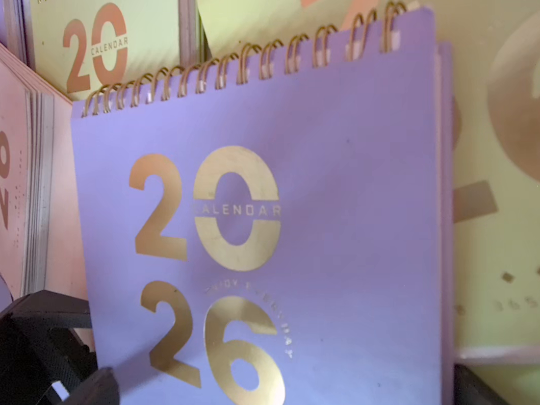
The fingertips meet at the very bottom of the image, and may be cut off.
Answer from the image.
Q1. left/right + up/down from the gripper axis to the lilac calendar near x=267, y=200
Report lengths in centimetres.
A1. 0.4 centimetres to the left and 4.4 centimetres up

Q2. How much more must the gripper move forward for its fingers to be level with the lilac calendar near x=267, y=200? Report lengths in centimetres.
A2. About 2.2 centimetres

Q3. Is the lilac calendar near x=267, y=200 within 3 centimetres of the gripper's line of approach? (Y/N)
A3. N

